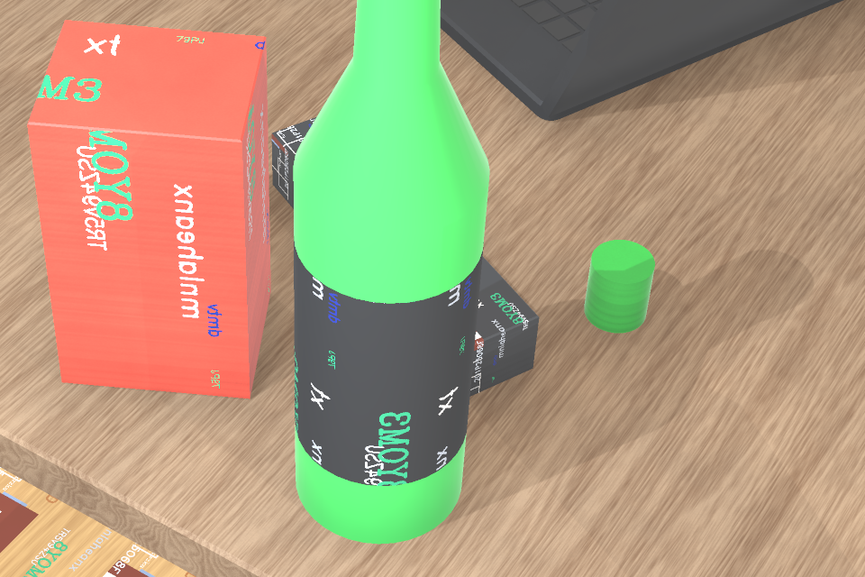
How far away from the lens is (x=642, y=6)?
96.6cm

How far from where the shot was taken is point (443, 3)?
43.36 inches

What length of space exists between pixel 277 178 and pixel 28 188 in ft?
0.429

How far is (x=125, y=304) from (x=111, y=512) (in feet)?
0.312

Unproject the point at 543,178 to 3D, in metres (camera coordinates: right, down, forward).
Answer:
(0.060, -0.059, 1.012)

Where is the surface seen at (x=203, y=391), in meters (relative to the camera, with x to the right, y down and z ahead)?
(-0.108, 0.049, 0.887)

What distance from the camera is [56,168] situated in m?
0.796

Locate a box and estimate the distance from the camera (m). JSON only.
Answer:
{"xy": [155, 206], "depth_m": 0.806}

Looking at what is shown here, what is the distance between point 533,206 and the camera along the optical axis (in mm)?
996

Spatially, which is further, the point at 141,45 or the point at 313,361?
the point at 141,45

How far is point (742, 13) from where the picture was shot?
1.063 m

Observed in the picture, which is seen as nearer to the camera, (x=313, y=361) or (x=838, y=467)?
(x=313, y=361)

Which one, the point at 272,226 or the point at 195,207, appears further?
the point at 272,226

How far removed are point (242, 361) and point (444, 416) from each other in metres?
0.126

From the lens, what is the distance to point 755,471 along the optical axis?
872 millimetres

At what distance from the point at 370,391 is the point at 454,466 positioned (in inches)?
3.10

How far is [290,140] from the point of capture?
0.968 m

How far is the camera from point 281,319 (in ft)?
3.043
